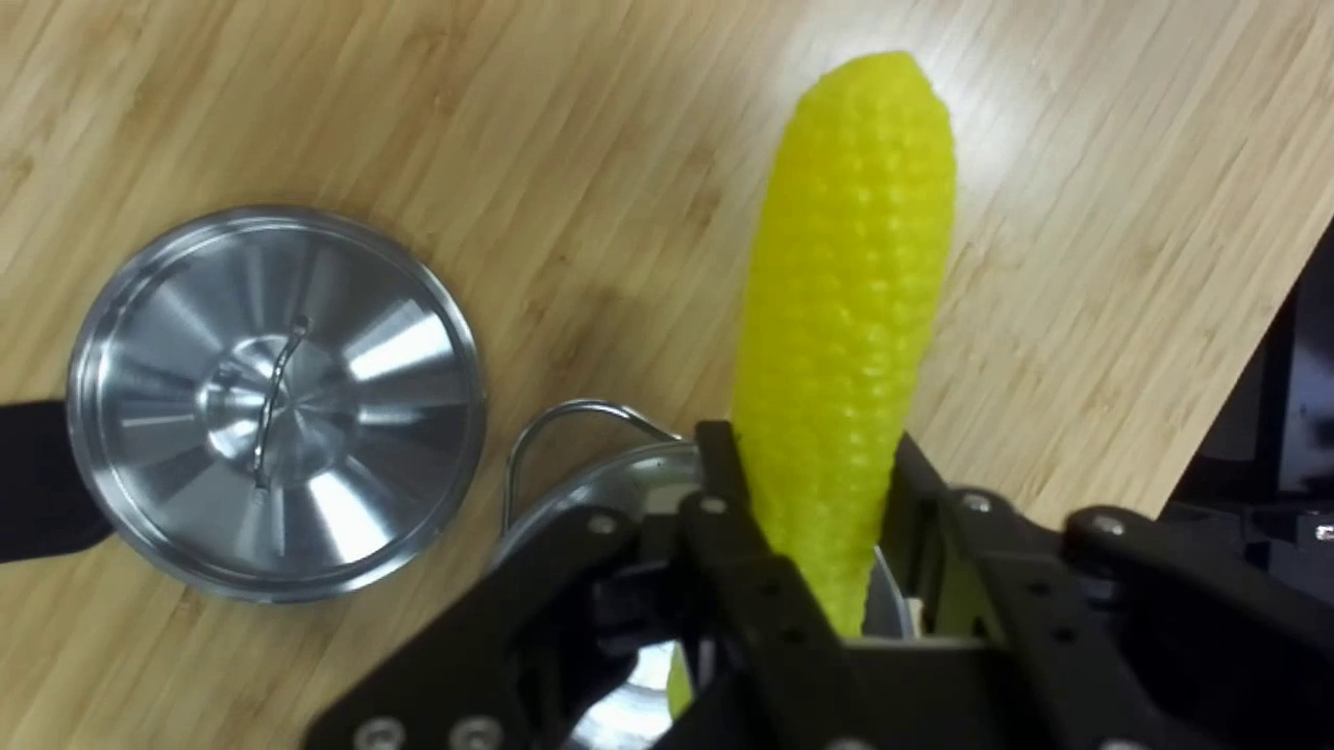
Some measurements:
How much distance separates the camera from the metal lid? A rough figure will do. -> About 24 cm.
How much distance separates the camera from the corn? A rough figure will do. -> About 13 cm.
The metal lid width? A rough figure will do. -> Maybe 12 cm.
